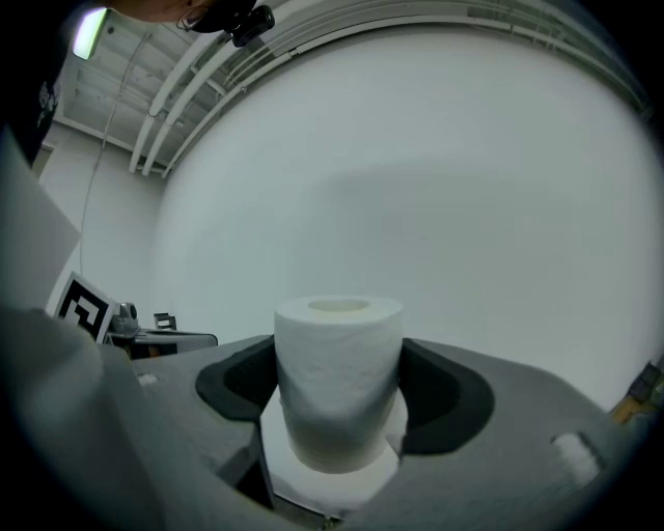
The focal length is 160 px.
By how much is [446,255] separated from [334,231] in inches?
8.20

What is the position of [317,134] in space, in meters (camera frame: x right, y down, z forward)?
(-0.042, -0.344, 0.349)

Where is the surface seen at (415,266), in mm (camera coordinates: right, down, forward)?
(138, 5, 247)

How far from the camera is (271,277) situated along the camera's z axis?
0.356m

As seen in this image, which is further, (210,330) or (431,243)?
(210,330)

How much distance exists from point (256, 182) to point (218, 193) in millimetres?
246

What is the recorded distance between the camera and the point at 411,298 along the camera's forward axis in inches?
9.67

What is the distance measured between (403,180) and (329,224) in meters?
0.168

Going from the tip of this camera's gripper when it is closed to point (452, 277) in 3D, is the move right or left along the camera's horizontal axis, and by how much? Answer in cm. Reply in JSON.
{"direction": "right", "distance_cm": 20.5}

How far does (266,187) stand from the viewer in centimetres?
39.9

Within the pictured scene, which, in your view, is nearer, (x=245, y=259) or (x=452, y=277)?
(x=452, y=277)

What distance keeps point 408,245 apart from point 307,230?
8.00 inches

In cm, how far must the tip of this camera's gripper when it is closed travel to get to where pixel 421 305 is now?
20.4

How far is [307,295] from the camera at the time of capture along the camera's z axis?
316mm

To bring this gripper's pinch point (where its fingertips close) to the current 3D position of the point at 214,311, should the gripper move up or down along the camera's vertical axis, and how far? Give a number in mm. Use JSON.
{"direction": "down", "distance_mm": 115}

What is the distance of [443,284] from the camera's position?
0.750 feet

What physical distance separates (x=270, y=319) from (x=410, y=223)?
14.38 inches

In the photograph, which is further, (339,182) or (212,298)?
(212,298)

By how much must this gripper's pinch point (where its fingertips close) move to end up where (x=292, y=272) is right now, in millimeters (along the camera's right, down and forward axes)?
(-84, -32, 228)

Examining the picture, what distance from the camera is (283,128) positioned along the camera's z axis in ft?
1.349

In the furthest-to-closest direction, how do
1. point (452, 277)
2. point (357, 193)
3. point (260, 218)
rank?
point (260, 218) → point (357, 193) → point (452, 277)

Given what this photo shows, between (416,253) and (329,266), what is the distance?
161 mm

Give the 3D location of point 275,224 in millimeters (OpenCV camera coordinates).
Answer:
(-144, -94, 367)

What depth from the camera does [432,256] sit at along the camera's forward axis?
0.784ft

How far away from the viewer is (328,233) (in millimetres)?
311

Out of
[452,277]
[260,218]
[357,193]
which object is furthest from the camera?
[260,218]

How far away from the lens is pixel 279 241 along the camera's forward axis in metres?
0.357
